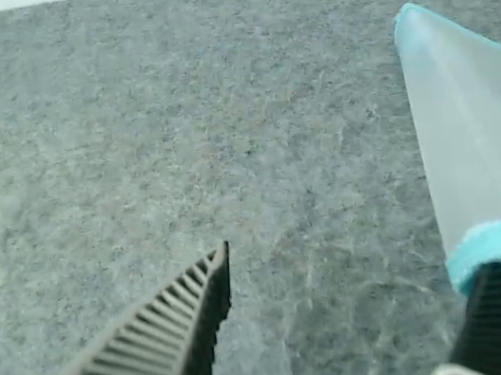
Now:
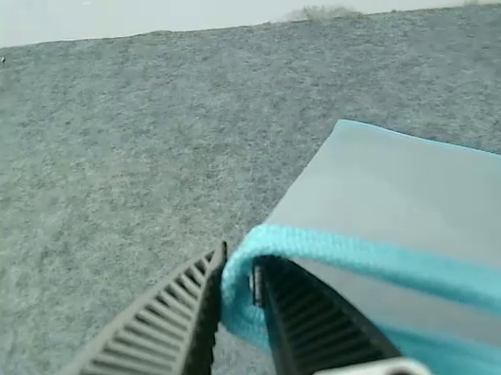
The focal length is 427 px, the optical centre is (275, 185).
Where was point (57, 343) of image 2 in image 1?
[31, 318]
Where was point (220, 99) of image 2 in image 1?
[169, 58]
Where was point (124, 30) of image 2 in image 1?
out of view
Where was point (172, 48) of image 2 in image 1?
[114, 8]
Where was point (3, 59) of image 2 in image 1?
out of view
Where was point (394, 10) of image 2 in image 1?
out of view
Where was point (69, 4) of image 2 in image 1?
out of view
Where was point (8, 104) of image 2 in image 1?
out of view
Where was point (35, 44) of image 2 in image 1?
out of view
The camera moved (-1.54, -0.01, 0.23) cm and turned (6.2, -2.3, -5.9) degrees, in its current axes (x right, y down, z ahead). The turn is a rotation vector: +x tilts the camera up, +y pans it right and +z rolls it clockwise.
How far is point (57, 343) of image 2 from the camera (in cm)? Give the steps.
Same point in image 1: (31, 318)
Lens distortion: small
Without the rotation = (31, 318) rotated by (-6.2, 2.3, 5.9) degrees = (30, 341)
Parallax in x = 30 - 57 = -27 px
Pixels from centre = 30 - 275 = -245 px
Depth = (focal length * move right - pixels from centre * move ahead) / parallax = (427 * (-1.54) - (-245) * 0.23) / (-27) = (-657.58 - (-56.35)) / (-27) = -601.23 / (-27) = 22.3 cm
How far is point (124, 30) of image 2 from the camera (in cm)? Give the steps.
Same point in image 1: out of view, so can't triangulate
Depth ≈ 42.3 cm
